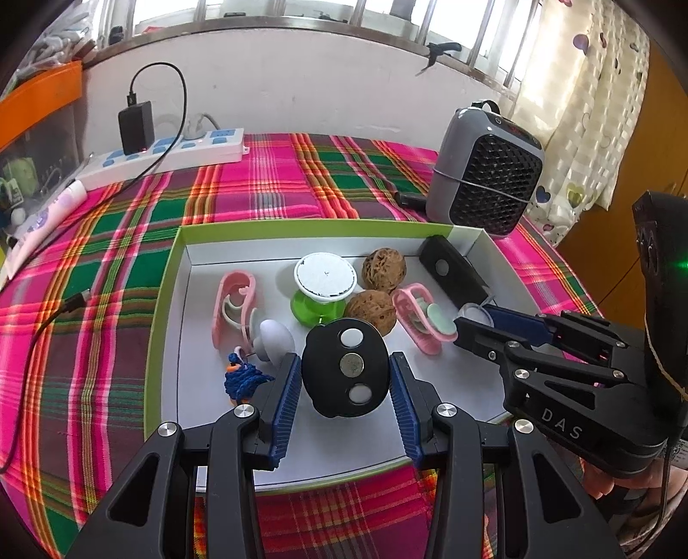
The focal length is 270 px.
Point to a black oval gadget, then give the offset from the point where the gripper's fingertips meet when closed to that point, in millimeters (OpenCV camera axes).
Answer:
[345,372], offset (1, 1, -17)

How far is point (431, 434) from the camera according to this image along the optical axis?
70 millimetres

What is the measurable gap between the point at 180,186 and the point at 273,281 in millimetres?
178

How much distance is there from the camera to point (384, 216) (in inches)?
9.61

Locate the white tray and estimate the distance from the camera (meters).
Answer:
[469, 400], 0.142 meters

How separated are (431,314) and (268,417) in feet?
0.363

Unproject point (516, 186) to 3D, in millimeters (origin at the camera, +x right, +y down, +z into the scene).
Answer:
(167, -102, 202)

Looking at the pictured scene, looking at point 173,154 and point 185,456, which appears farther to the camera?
point 173,154

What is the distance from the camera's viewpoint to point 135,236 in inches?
6.87

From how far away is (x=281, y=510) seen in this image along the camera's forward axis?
88 millimetres

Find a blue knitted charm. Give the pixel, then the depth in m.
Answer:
(243, 381), 0.107 m

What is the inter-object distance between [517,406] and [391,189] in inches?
10.73

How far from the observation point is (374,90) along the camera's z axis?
39.9 cm

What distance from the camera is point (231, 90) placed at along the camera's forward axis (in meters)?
0.329

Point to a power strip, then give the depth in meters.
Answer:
[172,157], 0.241 meters

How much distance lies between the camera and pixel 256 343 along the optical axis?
0.121 meters

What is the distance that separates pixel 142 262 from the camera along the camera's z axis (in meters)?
0.159

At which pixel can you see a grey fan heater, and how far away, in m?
(486, 172), 0.193 m

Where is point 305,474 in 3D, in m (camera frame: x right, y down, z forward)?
(-0.018, 0.086, 0.103)

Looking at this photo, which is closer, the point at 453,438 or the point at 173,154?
the point at 453,438

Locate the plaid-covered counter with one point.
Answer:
[108,258]

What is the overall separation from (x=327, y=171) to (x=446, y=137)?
0.150m

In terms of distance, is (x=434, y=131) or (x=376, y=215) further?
(x=434, y=131)
